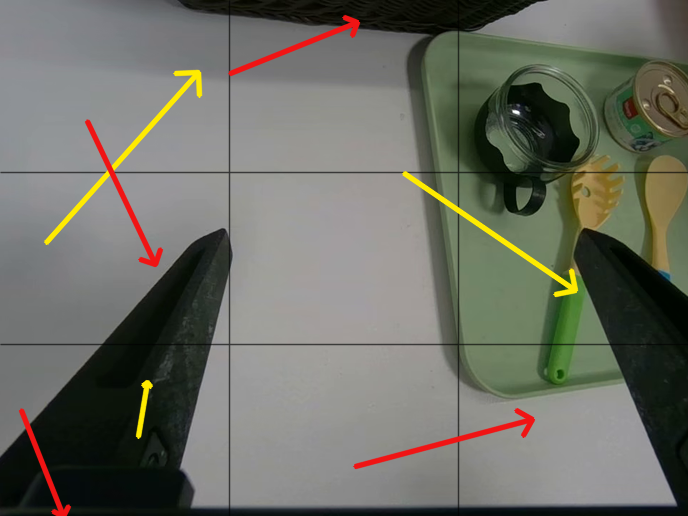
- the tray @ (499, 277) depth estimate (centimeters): 31.7
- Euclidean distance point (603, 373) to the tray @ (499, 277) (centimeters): 10.3
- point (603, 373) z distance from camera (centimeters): 32.1
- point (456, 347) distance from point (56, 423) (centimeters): 26.1
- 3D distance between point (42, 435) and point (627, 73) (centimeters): 47.2
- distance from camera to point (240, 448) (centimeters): 25.7
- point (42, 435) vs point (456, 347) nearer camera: point (42, 435)
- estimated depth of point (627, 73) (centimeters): 38.9
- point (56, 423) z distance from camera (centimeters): 6.9
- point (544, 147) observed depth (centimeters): 33.0
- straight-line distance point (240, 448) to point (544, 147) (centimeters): 28.4
